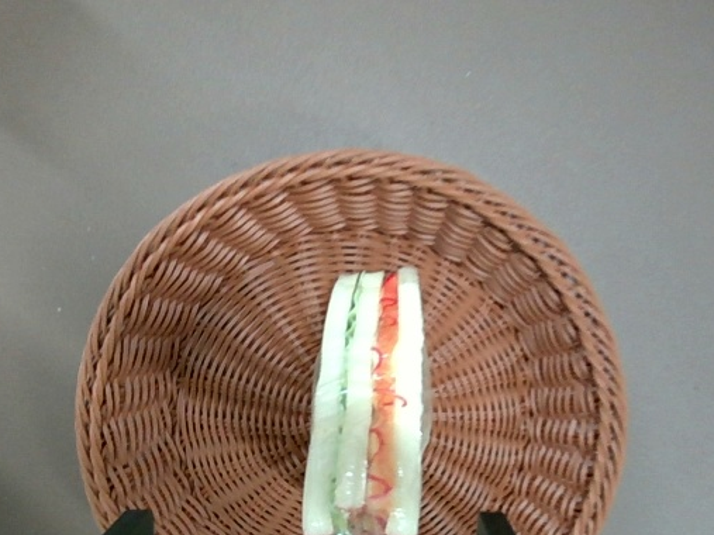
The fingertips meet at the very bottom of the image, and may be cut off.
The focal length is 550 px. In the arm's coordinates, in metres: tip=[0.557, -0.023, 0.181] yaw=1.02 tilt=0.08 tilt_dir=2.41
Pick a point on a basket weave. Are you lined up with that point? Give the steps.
Basket weave: at (195, 380)
Spot straight below the gripper: (328, 455)
Error right in the image: about -0.084 m
Error up in the image: about 0.018 m
Image right, in the arm's axes = (cos(yaw), sin(yaw)) = (cos(1.02), sin(1.02)) = (0.523, 0.852)
Image up, in the arm's axes = (-sin(yaw), cos(yaw)) = (-0.852, 0.523)
Move = error right * image right + error up * image up = -0.084 * (0.523, 0.852) + 0.018 * (-0.852, 0.523) = (-0.059, -0.062) m
Target = tip + move = (0.557, -0.023) + (-0.059, -0.062) = (0.498, -0.085) m
Length of the move = sqrt((-0.059)^2 + (-0.062)^2) = 0.086 m
Lined up (within 0.02 m)? 0.086 >= 0.02, so no
